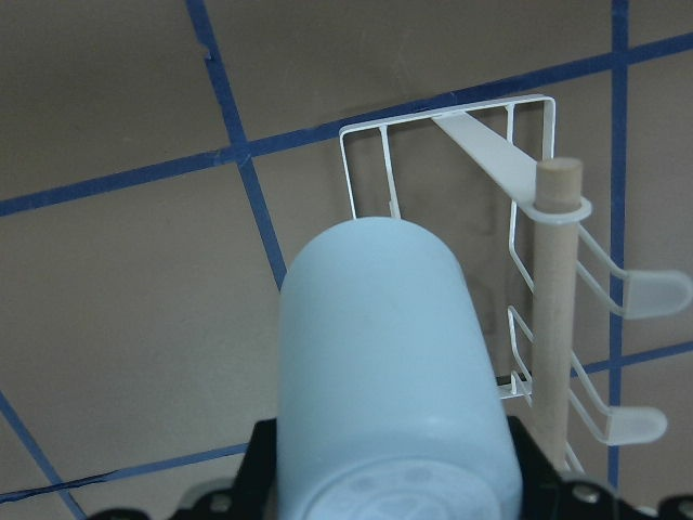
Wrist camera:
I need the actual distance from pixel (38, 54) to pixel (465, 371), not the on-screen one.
approximately 297 mm
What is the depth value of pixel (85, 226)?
approximately 331 mm
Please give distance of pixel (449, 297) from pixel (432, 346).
approximately 23 mm
